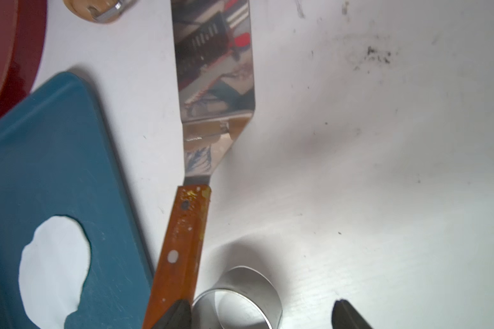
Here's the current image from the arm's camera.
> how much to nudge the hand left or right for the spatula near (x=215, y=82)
40 mm to the left, more or less.
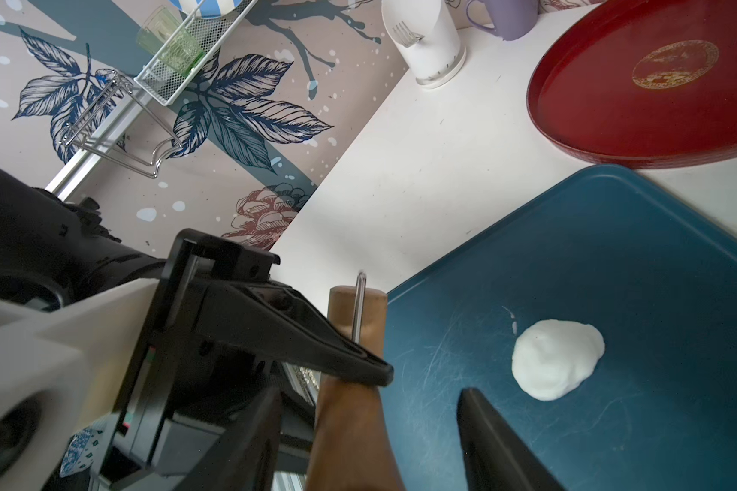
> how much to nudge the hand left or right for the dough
167 mm to the right, more or less.
